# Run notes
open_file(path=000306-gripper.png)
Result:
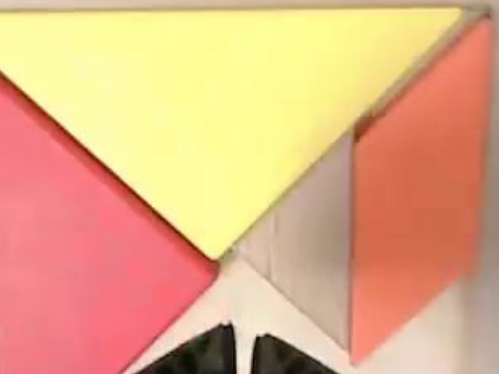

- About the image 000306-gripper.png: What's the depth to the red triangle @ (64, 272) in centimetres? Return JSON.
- {"value_cm": 15.6}
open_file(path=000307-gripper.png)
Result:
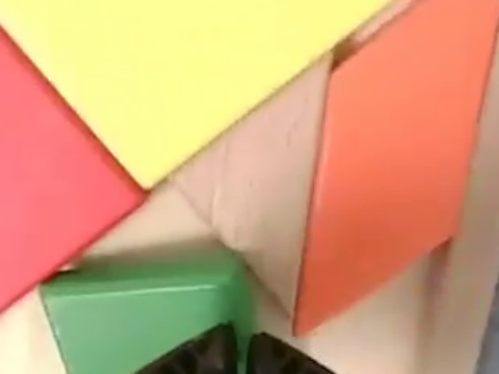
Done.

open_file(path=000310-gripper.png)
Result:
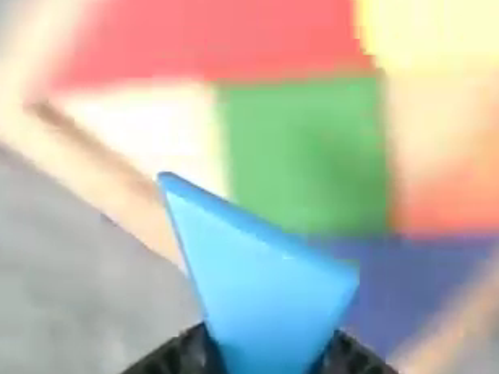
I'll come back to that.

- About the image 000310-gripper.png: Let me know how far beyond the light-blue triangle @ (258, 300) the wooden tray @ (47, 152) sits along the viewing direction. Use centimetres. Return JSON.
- {"value_cm": 4.5}
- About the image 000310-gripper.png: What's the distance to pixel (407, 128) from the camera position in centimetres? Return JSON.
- {"value_cm": 16.1}
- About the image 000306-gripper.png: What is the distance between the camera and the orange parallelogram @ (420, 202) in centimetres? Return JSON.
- {"value_cm": 14.7}
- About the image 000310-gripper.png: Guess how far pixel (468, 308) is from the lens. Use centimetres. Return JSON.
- {"value_cm": 18.3}
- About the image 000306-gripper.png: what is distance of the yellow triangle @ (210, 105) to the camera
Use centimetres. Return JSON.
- {"value_cm": 14.6}
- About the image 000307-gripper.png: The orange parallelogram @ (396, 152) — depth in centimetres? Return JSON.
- {"value_cm": 12.4}
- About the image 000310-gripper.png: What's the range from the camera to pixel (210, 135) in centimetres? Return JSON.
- {"value_cm": 16.4}
